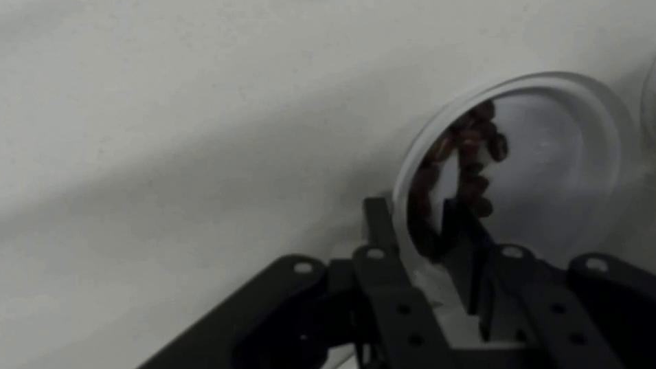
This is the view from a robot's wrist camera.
<question>What's the camera's distance to the point at (11, 63)? Use a full sentence.</question>
<answer>The point at (11, 63) has a depth from the camera of 5.0 in.</answer>
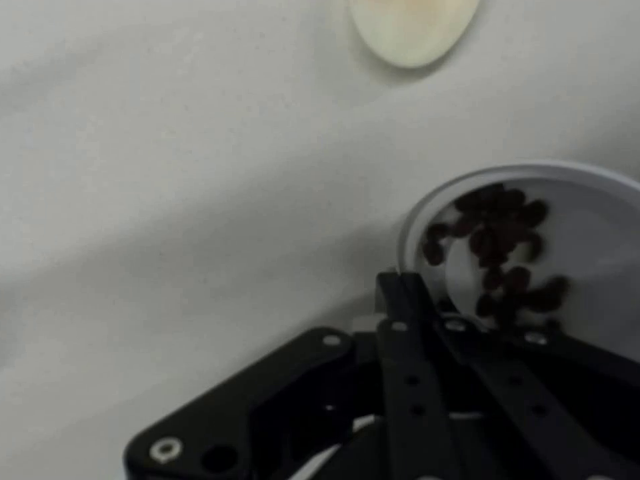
<question>What's the camera's distance to the point at (40, 172)? Use a full sentence.</question>
<answer>The point at (40, 172) has a depth from the camera of 5.2 in.</answer>
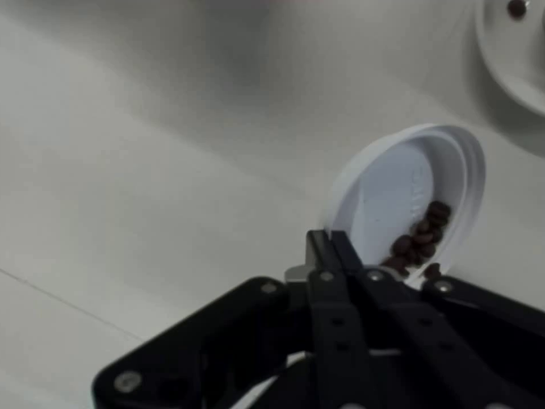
<question>What's the camera's distance to the point at (147, 207)? Use a full sentence.</question>
<answer>The point at (147, 207) has a depth from the camera of 10.3 in.</answer>
